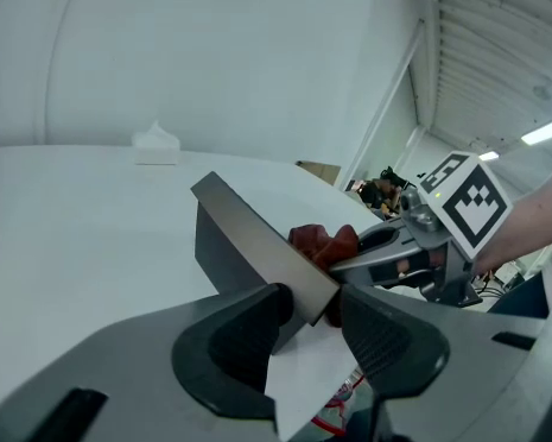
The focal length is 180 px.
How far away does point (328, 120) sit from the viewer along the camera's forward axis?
92.9 cm

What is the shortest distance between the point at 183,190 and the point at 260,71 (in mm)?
515

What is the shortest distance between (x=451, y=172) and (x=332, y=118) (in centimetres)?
103.3

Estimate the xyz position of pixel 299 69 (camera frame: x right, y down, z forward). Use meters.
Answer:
(0.077, -0.633, 0.593)

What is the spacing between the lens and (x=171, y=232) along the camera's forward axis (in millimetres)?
253

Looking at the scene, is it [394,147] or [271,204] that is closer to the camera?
[271,204]

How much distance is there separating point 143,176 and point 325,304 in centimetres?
39.3

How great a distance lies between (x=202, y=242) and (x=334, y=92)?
1.025m

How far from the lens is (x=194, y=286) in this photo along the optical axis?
203 millimetres

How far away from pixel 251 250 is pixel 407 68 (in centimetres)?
278.6

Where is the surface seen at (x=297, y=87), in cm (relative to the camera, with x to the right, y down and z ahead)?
(7.5, -58.1, 65.1)

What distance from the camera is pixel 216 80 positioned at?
1.517 feet

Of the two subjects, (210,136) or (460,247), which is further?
(210,136)

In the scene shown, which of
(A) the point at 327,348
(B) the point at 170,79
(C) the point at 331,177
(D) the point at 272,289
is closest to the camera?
(D) the point at 272,289

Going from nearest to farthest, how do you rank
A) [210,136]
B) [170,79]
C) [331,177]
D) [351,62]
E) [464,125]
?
[170,79], [210,136], [351,62], [331,177], [464,125]

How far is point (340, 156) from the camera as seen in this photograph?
1292 mm

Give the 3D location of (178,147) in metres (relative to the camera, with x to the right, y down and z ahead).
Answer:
(-0.230, -0.162, 0.379)

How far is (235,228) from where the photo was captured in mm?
134

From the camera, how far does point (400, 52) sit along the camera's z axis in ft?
2.895

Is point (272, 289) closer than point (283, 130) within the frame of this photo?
Yes

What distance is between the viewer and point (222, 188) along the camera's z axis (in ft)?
0.499

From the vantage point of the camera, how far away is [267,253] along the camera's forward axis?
12.0cm

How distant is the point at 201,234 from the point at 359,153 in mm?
1653
